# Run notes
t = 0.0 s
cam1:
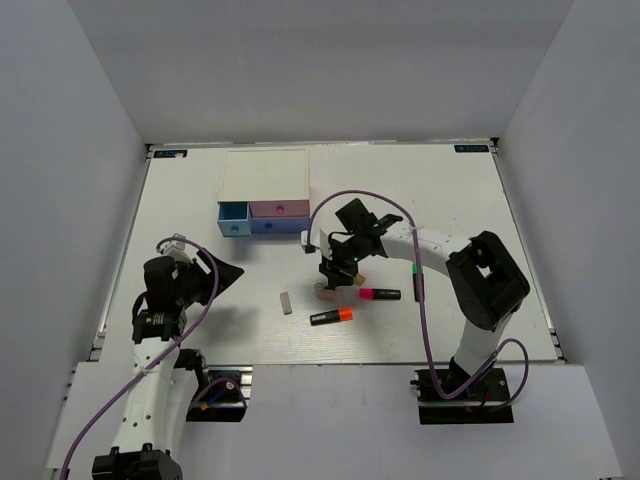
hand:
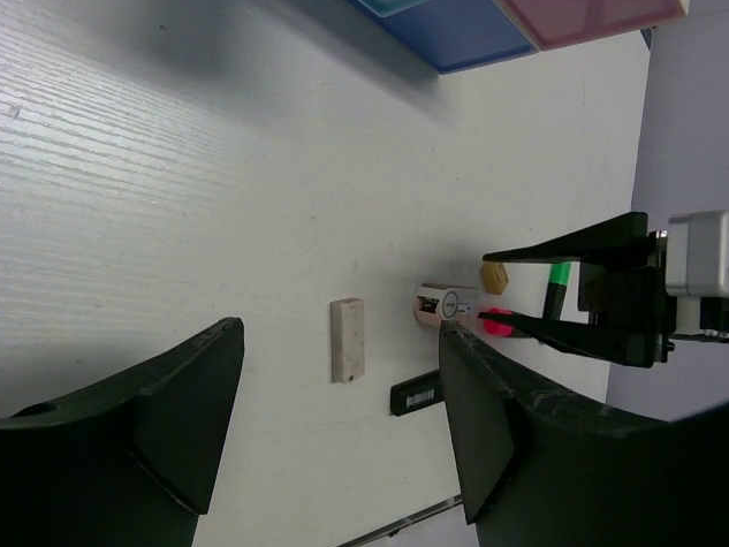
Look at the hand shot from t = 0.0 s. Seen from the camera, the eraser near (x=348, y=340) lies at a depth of twenty-nine centimetres.
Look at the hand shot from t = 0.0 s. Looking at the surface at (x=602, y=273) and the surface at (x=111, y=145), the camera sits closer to the surface at (x=111, y=145).
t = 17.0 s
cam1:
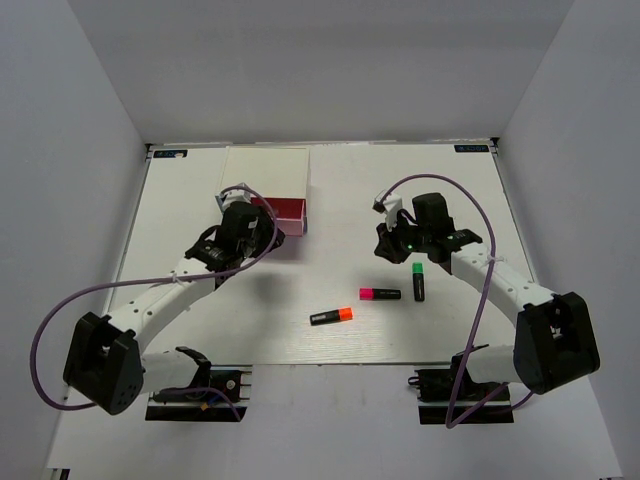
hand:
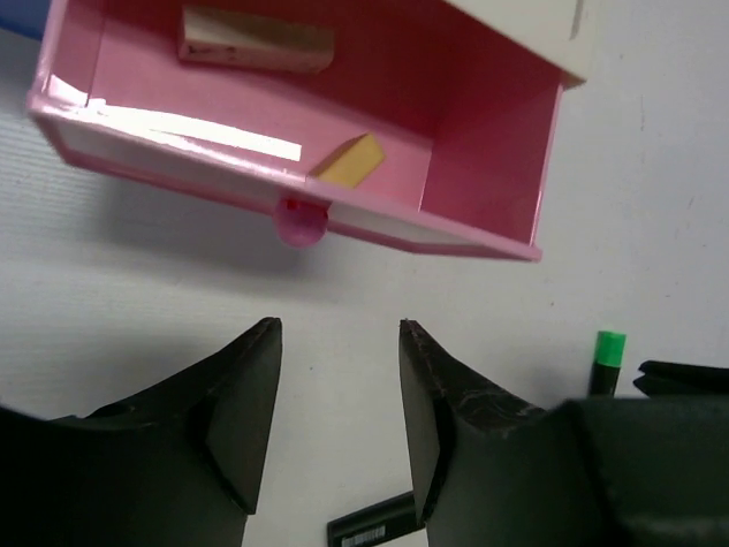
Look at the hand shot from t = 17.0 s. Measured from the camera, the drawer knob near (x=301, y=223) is fourteen centimetres away.
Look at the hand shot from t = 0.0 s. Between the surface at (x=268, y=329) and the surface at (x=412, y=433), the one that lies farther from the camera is the surface at (x=412, y=433).
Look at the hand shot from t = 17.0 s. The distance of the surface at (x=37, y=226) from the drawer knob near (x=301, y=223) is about sixteen centimetres.
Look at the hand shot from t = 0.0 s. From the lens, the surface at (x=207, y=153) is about twenty-three centimetres away.
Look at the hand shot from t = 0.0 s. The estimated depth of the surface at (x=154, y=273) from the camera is twenty-one centimetres.
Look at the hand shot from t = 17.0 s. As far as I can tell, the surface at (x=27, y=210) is twenty-one centimetres from the camera.
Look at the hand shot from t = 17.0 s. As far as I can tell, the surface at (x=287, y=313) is twenty-eight centimetres from the camera.
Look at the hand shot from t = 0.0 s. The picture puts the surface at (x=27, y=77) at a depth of seventeen centimetres.
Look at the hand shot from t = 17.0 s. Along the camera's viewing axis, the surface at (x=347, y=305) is thirty centimetres out.
